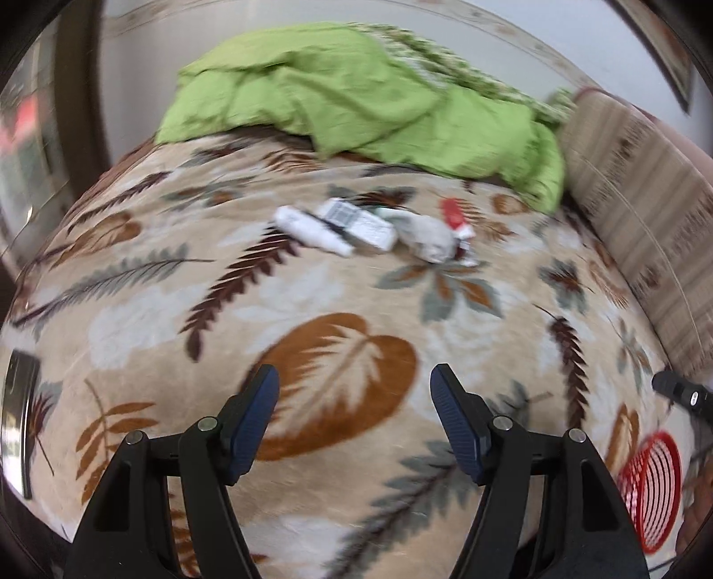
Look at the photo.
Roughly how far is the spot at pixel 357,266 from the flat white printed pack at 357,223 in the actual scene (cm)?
5.0 cm

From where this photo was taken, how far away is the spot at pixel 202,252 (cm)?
27.4 cm

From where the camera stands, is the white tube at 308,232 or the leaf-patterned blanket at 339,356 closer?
the leaf-patterned blanket

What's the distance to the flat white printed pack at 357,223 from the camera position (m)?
0.308 m

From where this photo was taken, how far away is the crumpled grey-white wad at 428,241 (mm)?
295 mm

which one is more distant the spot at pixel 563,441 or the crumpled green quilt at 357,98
the crumpled green quilt at 357,98

